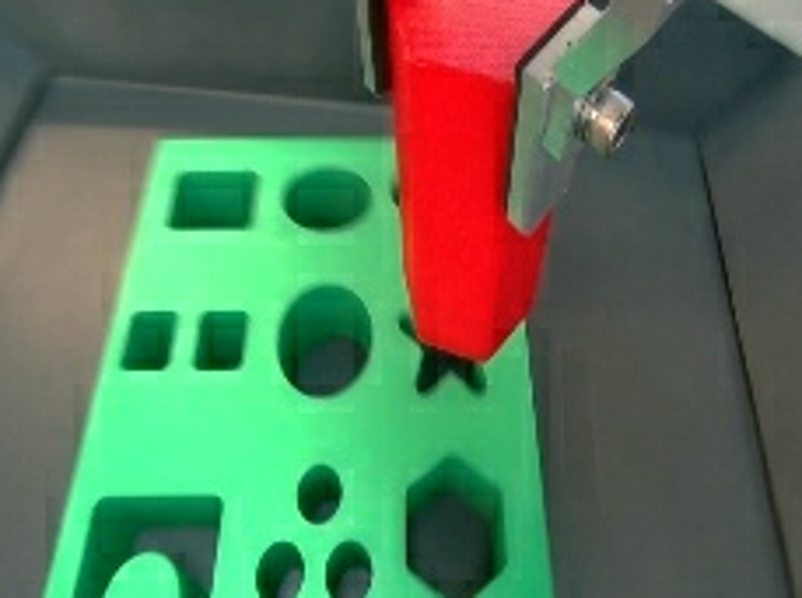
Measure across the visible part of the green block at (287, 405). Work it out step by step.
Physical size ≈ 22.4 cm
Endpoints: (91, 409), (529, 402)
Size in pixels = √((529 - 91)² + (409 - 402)²) = 438 px
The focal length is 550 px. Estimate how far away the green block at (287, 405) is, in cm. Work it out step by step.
Depth = focal length × physical size / size in pixels = 550 × 22.4 / 438 = 28.1 cm
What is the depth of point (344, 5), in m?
0.396
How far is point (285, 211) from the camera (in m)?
0.338
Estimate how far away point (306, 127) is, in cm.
42.8
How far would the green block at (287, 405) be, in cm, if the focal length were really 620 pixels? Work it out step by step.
Depth = focal length × physical size / size in pixels = 620 × 22.4 / 438 = 31.7 cm
